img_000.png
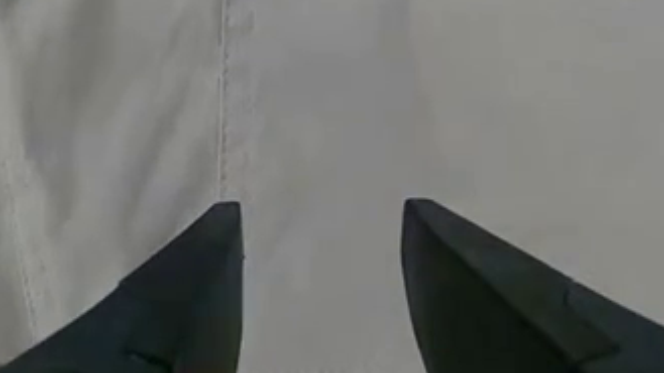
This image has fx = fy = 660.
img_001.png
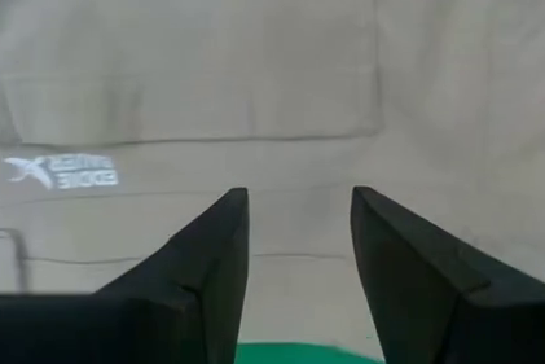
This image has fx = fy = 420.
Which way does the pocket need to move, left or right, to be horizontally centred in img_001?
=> right
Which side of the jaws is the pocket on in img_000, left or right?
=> right
